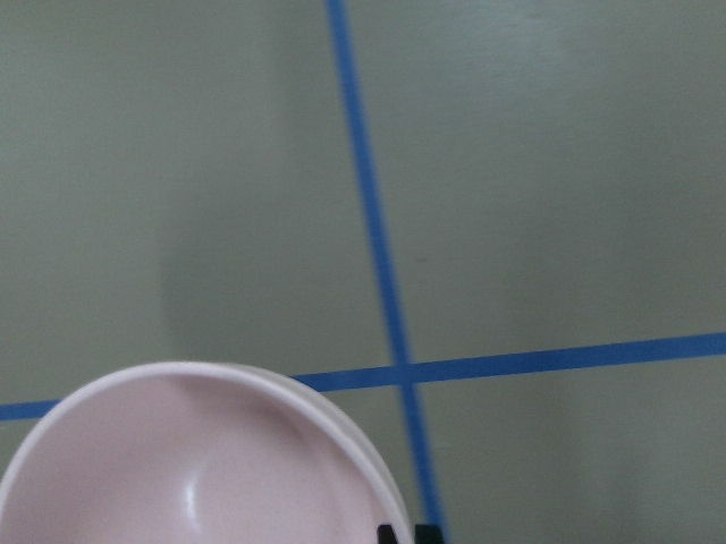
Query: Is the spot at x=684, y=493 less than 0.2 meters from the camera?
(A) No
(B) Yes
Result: (A) No
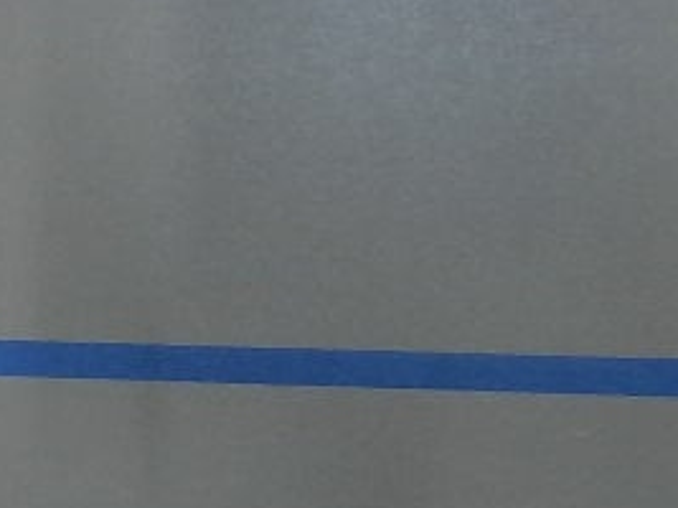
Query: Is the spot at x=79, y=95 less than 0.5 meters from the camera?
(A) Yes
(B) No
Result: (A) Yes
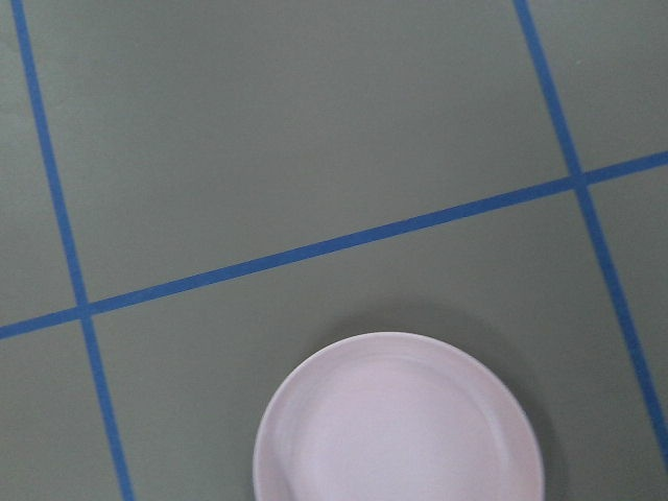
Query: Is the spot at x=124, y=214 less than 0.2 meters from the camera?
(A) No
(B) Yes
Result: (A) No
